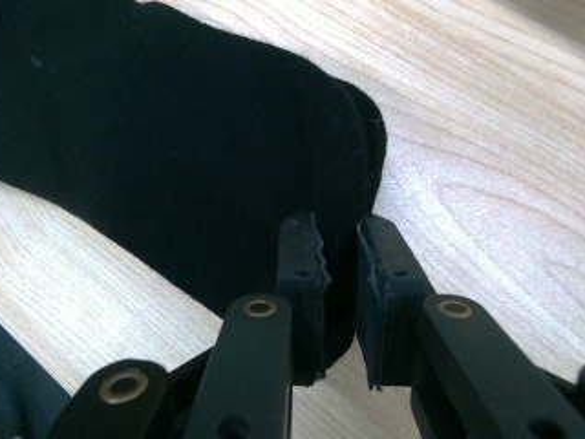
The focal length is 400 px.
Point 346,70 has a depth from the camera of 13.7 cm.
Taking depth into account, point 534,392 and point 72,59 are 16.7 cm apart.
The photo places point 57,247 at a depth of 14.6 cm.
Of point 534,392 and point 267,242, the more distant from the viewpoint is point 267,242.
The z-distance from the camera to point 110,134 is 13.7 cm.
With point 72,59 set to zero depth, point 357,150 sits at -4.4 cm.
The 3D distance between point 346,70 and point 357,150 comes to 4.9 cm.
